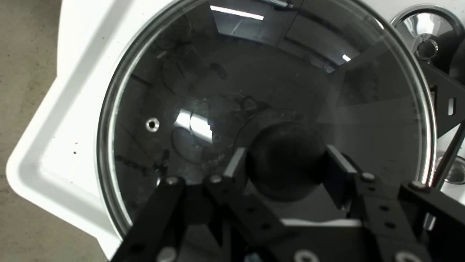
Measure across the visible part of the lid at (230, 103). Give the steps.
Physical size ~ 23.8 cm
Edges: (99, 127), (419, 69)
Size in pixels = sqrt((419 - 99)**2 + (127 - 69)**2) = 325 px
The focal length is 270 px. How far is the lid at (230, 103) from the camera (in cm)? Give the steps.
Distance = focal length * physical size / size in pixels = 270 * 23.8 / 325 = 19.8 cm
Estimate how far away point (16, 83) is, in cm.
105.1
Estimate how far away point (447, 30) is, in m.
0.313
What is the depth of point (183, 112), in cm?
20.1
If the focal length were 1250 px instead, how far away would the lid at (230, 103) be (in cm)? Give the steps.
Distance = focal length * physical size / size in pixels = 1250 * 23.8 / 325 = 91.5 cm
